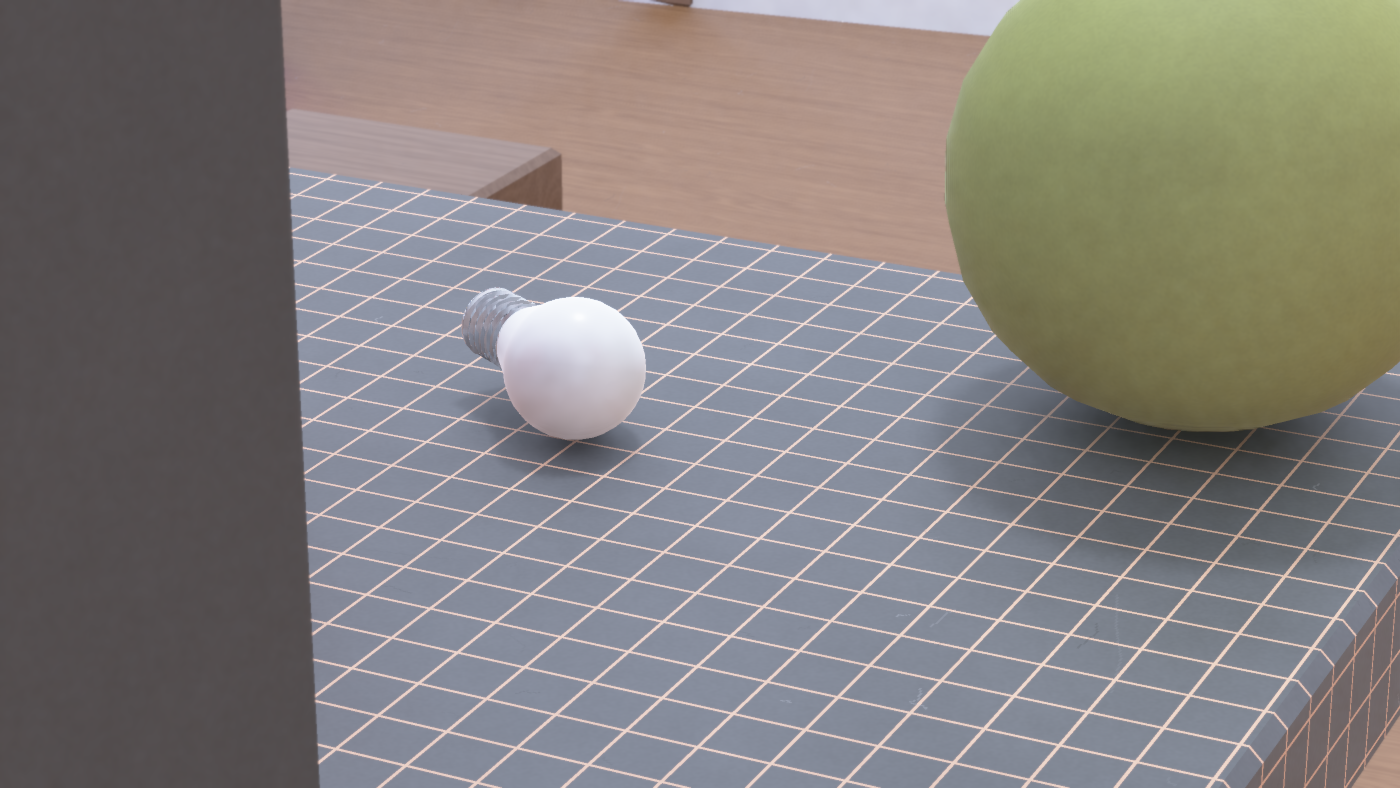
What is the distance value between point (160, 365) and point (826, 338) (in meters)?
0.348

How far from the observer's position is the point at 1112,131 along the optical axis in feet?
1.685

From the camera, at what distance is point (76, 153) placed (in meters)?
0.237

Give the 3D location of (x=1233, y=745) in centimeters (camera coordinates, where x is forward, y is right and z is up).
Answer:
(45.4, 7.0, -4.6)

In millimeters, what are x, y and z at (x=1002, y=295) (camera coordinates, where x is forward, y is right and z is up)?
(535, 47, 15)

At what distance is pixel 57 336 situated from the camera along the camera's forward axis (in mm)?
239

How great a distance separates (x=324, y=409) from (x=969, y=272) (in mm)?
107

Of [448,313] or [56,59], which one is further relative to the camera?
[448,313]

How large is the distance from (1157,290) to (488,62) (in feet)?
8.876

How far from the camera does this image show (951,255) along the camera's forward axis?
8.853 feet

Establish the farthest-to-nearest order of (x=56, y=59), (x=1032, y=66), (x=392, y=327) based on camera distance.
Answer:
1. (x=392, y=327)
2. (x=1032, y=66)
3. (x=56, y=59)

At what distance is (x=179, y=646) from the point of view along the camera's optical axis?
10.14 inches

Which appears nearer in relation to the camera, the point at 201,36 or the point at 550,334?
the point at 201,36

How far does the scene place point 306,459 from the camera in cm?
54.4

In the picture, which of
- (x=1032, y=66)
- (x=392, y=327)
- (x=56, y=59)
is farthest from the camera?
(x=392, y=327)

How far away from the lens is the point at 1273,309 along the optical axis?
514 mm

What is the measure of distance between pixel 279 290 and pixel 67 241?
24mm

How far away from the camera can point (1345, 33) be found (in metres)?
0.517

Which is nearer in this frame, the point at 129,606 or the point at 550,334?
the point at 129,606

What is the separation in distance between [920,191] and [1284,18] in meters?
2.331

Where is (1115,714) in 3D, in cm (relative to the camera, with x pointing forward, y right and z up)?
(46.2, 5.5, -4.3)

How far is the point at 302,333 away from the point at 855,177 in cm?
229.7

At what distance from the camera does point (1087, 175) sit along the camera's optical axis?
20.28 inches
